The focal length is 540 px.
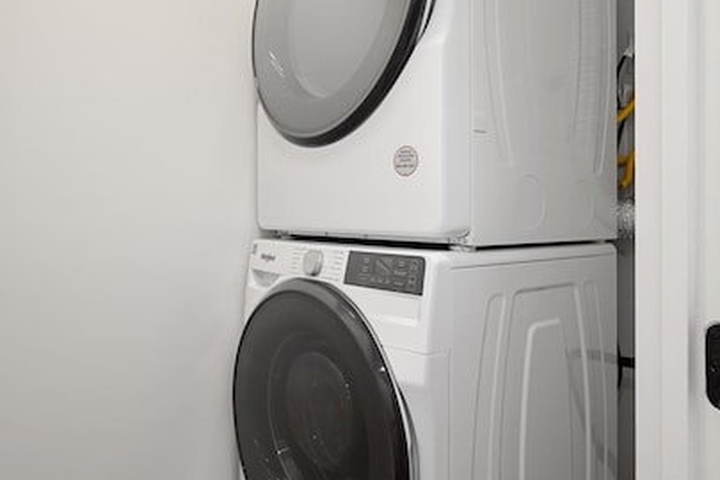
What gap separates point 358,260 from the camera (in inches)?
50.7

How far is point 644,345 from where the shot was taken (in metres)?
0.63

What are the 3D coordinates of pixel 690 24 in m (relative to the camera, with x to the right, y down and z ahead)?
(0.31, -0.21, 0.56)

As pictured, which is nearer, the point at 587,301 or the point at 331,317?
the point at 331,317

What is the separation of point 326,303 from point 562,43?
0.88 meters

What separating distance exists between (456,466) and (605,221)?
84 cm

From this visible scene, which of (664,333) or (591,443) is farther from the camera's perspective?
(591,443)

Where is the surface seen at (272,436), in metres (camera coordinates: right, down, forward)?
(-0.24, 0.52, 1.47)

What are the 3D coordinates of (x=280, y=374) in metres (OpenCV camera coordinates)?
(-0.22, 0.35, 1.44)

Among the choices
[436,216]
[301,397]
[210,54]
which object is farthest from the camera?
[210,54]

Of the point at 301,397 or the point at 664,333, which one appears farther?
the point at 301,397

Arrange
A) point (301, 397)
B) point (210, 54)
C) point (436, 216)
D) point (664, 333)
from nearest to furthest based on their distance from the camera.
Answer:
point (664, 333)
point (436, 216)
point (301, 397)
point (210, 54)

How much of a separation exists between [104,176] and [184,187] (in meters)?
0.24

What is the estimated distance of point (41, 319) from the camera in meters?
1.34

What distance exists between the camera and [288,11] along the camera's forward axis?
4.73ft

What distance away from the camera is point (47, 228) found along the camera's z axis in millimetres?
1334

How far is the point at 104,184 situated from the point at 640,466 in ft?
4.39

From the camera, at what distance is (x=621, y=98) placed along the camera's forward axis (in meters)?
1.78

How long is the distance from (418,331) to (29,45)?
1.18m

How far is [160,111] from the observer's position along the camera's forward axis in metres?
1.53

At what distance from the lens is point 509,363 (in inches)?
49.5

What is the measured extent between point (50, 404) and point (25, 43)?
934 millimetres

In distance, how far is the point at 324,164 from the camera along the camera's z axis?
1391 mm
